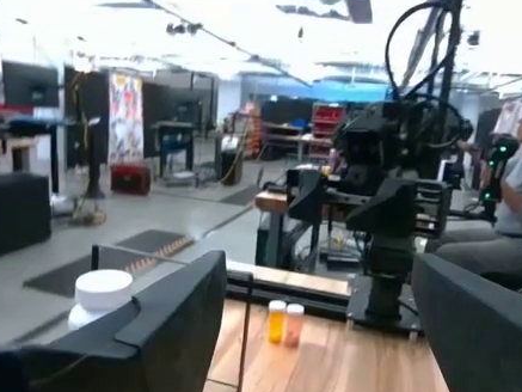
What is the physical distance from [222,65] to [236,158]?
4.201ft

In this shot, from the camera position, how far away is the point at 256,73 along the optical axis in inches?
207.35

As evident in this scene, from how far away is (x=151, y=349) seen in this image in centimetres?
6.3

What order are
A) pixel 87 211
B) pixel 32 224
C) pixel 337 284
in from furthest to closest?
1. pixel 87 211
2. pixel 32 224
3. pixel 337 284

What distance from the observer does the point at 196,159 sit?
5.683 meters

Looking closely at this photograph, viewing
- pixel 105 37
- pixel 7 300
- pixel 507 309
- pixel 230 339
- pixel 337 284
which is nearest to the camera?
pixel 507 309

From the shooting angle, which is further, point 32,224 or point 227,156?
point 227,156

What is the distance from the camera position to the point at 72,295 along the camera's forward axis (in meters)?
2.533

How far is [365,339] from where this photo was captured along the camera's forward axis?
24.60 inches

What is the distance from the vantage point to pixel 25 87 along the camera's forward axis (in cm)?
389.0

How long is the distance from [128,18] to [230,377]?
5.707 m

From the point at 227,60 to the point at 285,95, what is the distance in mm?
913

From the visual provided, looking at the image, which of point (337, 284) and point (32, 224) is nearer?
point (337, 284)

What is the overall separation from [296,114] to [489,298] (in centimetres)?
534.2

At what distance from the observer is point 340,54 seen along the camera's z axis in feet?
16.136

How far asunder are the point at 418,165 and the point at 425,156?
0.47 inches

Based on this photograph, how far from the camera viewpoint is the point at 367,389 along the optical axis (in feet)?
1.658

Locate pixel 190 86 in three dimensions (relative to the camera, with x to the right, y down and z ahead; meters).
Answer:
(-0.961, -1.510, 5.463)

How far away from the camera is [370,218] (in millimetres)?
370

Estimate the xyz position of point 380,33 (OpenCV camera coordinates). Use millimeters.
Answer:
(1491, -2015, 4727)

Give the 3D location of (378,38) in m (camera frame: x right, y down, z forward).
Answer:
(1.468, -1.964, 4.750)

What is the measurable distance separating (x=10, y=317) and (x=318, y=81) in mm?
4192

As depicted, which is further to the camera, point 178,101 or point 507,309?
point 178,101
